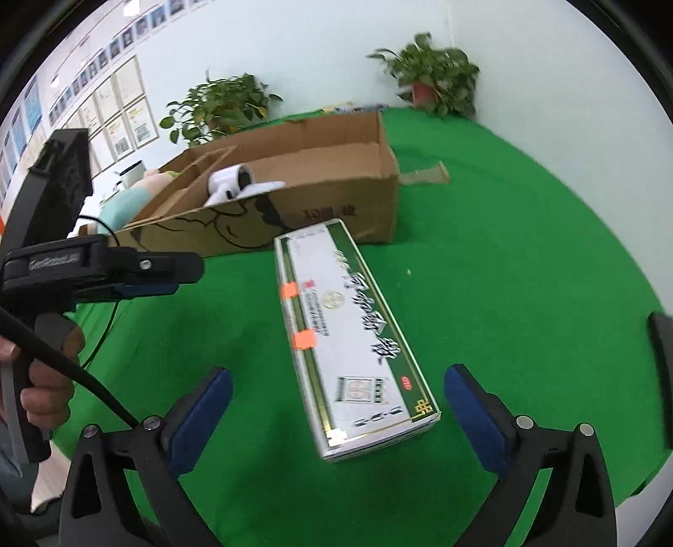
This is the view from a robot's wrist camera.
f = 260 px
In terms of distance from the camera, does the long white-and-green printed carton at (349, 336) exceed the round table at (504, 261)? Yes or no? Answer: no
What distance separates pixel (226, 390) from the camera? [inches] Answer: 3.8 in
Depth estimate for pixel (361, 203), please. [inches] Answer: 8.5 in
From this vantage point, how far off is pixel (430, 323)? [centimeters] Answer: 17.6 cm
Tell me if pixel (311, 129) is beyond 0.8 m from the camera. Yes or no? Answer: no
